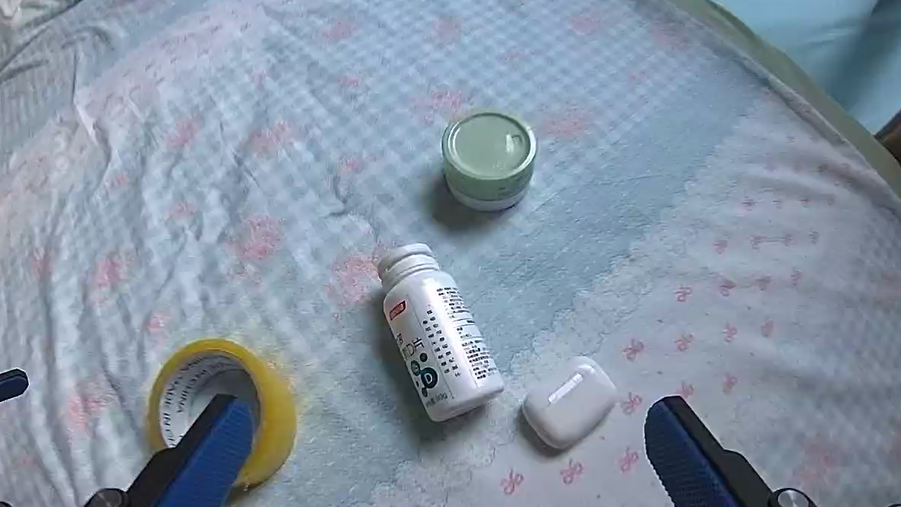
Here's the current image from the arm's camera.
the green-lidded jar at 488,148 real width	62 mm.
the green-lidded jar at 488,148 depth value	318 mm.
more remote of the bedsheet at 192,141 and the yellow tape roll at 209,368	The bedsheet.
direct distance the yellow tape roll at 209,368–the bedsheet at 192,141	225 mm.
